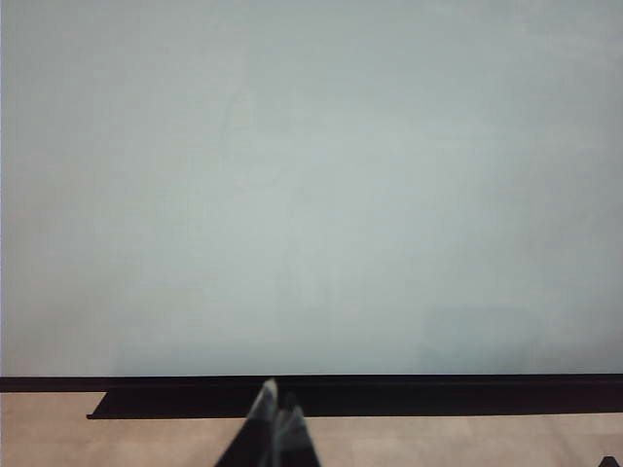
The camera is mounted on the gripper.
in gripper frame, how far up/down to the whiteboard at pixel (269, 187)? down: 105 millimetres
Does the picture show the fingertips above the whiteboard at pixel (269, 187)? no
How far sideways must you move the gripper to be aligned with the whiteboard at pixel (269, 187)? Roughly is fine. left: 49 millimetres
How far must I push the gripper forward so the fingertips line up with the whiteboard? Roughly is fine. about 372 millimetres
